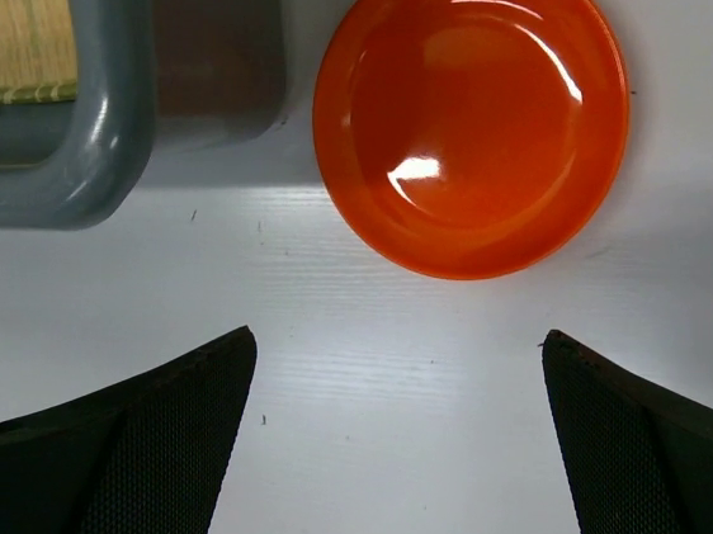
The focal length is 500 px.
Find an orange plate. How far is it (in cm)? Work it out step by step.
Pixel: (472, 119)
Opposite edges: (312, 127), (628, 127)
Size in the image = 628 - 312 = 316 px
True size: about 15.5 cm
Depth = focal length * true size / size in the image = 500 * 15.5 / 316 = 24.5 cm
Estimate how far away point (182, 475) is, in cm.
10.4
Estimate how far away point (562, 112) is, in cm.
23.6
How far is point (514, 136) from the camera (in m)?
0.245
